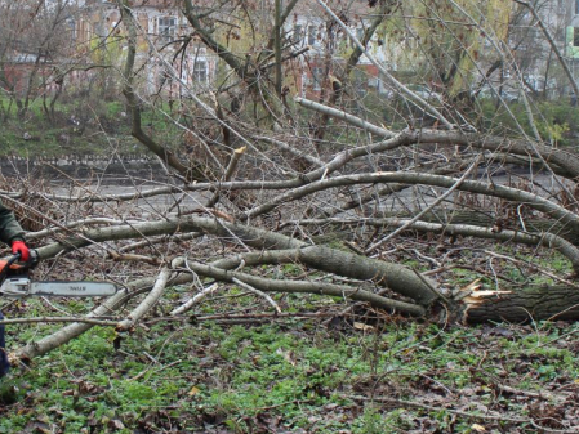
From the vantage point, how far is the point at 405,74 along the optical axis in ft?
39.2

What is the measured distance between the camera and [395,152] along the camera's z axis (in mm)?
8775

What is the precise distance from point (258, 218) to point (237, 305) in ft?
2.97

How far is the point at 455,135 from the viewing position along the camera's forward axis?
22.0ft

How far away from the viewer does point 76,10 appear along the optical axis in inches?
657

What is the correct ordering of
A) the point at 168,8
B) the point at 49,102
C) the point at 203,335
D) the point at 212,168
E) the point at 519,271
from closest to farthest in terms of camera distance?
1. the point at 203,335
2. the point at 519,271
3. the point at 212,168
4. the point at 168,8
5. the point at 49,102

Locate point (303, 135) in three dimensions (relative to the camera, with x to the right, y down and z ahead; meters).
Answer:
(0.13, -0.80, 8.45)

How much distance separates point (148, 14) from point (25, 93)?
9.79 meters

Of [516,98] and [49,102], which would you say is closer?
[516,98]

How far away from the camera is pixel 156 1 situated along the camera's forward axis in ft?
42.9

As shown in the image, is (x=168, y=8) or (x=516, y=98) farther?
(x=168, y=8)

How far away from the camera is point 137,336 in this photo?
6179 millimetres

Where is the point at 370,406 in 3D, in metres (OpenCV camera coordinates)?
(0.44, 1.05, 4.93)

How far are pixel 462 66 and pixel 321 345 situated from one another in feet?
15.5

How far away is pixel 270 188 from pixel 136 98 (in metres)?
4.82

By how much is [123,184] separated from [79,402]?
5.02m

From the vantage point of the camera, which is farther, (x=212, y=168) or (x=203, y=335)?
(x=212, y=168)

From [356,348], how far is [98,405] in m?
1.91

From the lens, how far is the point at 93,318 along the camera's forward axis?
15.7 feet

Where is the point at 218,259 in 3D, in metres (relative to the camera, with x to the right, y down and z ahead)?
(-0.53, 0.31, 6.34)

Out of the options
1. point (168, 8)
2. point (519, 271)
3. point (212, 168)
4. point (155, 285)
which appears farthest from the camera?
point (168, 8)

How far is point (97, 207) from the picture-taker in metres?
7.37

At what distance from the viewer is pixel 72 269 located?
701 cm
